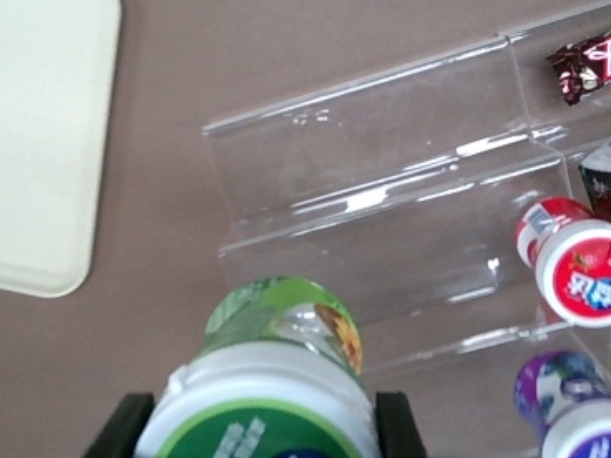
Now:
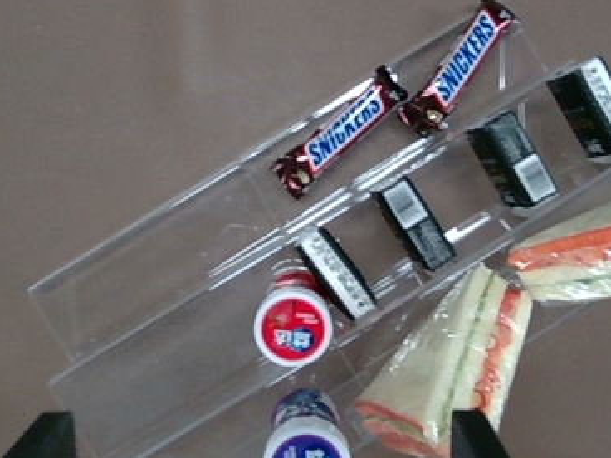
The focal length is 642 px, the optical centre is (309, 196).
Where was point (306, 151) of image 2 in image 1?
[606, 48]
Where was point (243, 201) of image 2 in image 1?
[486, 89]
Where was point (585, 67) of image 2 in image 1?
out of view
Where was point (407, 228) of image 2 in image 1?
out of view
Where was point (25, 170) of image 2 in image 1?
out of view
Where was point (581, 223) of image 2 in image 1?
out of view
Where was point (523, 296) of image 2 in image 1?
out of view
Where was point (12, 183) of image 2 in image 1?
out of view
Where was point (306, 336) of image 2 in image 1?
out of view
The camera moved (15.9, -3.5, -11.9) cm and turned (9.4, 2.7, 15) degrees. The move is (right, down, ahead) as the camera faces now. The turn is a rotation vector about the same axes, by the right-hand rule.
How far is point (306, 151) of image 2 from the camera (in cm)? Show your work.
Same point in image 1: (606, 48)
Lens distortion: small
With the camera's turn undone = (606, 48) rotated by (-9.4, -2.7, -15) degrees = (529, 93)
Parallax in x = 529 - 306 = 223 px
Pixels from centre = 529 - 309 = 220 px
Depth = (focal length * move right - pixels from centre * move ahead) / parallax = (642 * 15.9 - 220 * (-11.9)) / 223 = (10207.8 - (-2618)) / 223 = 12825.8 / 223 = 57.5 cm
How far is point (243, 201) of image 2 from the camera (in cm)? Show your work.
Same point in image 1: (486, 89)
Lens distortion: small
With the camera's turn undone = (486, 89) rotated by (-9.4, -2.7, -15) degrees = (432, 158)
Parallax in x = 432 - 243 = 189 px
Pixels from centre = 432 - 309 = 123 px
Depth = (focal length * move right - pixels from centre * move ahead) / parallax = (642 * 15.9 - 123 * (-11.9)) / 189 = (10207.8 - (-1463.7)) / 189 = 11671.5 / 189 = 61.8 cm
